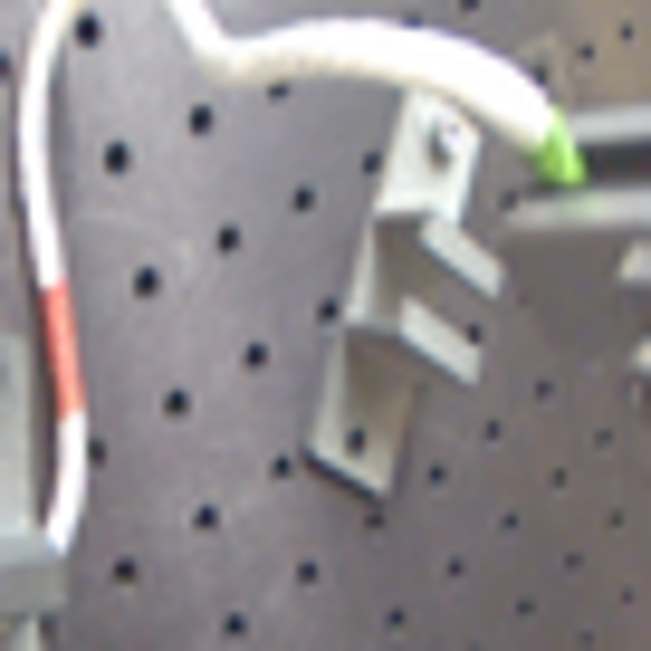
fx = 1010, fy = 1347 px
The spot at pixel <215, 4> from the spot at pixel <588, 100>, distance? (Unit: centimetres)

15 cm

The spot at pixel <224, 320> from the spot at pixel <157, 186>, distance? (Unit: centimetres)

3 cm

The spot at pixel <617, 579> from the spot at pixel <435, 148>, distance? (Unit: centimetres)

15 cm

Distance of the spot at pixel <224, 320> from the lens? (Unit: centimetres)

26 cm

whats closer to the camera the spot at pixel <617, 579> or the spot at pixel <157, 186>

the spot at pixel <157, 186>

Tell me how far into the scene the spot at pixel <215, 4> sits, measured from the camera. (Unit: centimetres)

26 cm

